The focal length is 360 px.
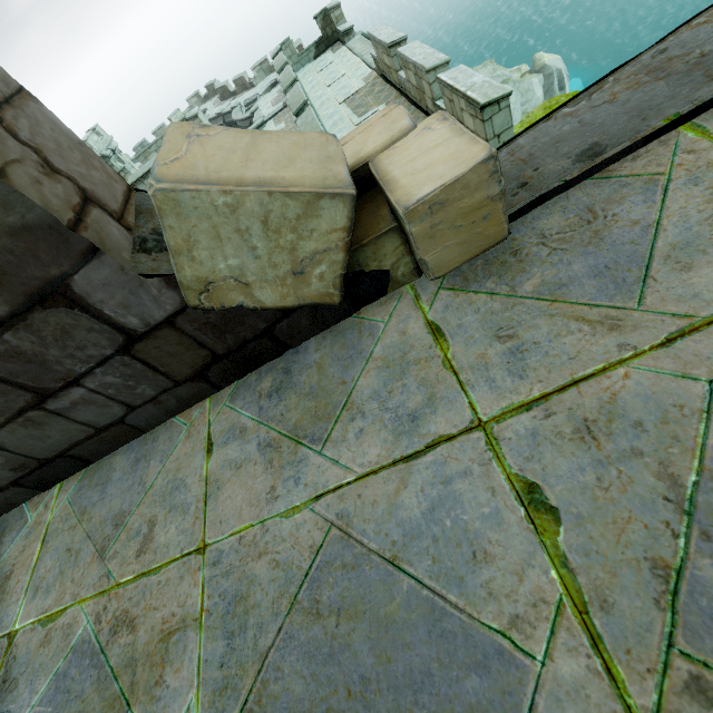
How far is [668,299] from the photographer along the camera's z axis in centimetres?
110

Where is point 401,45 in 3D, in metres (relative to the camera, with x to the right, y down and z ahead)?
(1.36, -9.41, 10.77)

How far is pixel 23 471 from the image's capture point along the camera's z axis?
6.68ft

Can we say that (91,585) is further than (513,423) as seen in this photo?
Yes

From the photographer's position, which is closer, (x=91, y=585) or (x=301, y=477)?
(x=301, y=477)

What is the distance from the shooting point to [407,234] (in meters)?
1.40

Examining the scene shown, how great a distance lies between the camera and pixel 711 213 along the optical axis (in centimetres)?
117

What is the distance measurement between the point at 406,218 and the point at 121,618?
1942mm

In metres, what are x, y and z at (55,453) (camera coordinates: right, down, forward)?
(-1.68, 0.54, 1.98)

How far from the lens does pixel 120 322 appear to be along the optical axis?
1.46m

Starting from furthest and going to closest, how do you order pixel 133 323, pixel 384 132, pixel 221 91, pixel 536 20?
pixel 536 20
pixel 221 91
pixel 384 132
pixel 133 323

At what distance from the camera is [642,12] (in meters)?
50.3

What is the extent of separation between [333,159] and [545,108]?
34.0ft

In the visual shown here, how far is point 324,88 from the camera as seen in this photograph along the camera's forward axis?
15492mm

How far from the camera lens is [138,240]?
1.46 meters

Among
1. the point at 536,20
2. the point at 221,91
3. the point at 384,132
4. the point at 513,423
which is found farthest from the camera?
the point at 536,20

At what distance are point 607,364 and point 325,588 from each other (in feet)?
3.70

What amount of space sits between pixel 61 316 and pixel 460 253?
158 cm

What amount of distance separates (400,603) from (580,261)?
4.26ft

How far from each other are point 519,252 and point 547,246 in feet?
0.33

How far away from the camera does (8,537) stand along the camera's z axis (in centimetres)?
217

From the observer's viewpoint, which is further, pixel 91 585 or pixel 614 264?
pixel 91 585

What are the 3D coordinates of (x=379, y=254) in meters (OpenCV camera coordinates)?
(0.10, -0.43, 1.52)
